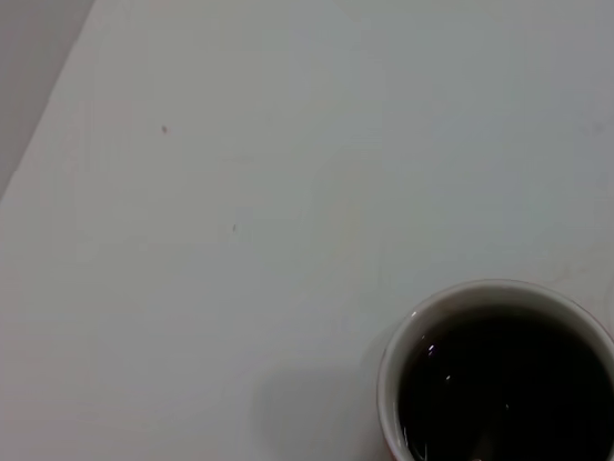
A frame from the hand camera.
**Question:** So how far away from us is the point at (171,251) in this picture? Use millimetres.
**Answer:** 400 mm

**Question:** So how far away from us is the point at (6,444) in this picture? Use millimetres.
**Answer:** 379 mm

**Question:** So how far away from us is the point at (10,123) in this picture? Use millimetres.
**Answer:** 459 mm

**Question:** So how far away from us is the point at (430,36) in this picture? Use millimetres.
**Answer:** 407 mm

